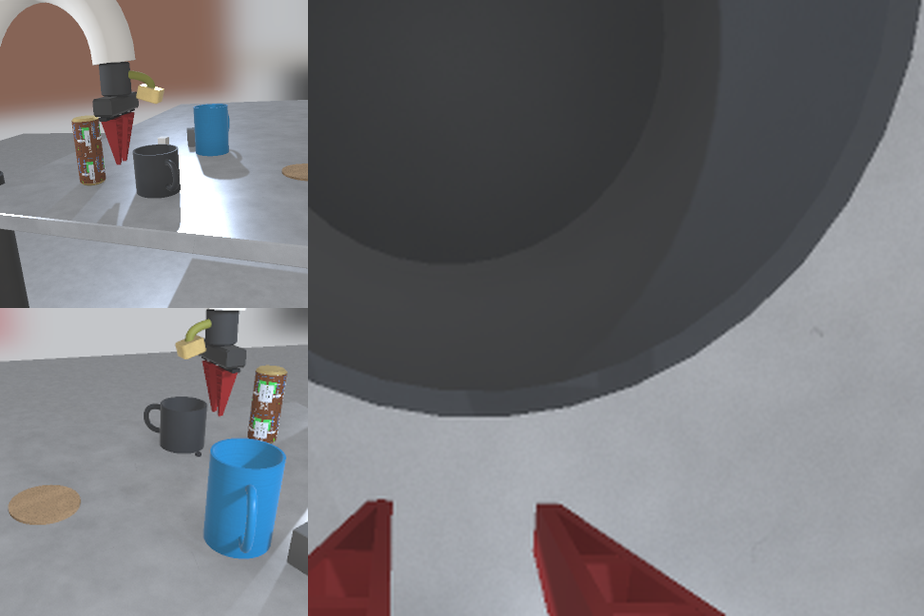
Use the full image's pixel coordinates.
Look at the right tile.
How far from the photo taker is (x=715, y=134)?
12.5 centimetres

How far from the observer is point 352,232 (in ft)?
0.49

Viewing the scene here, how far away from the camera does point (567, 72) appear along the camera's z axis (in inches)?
6.04

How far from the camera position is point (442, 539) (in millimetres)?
174
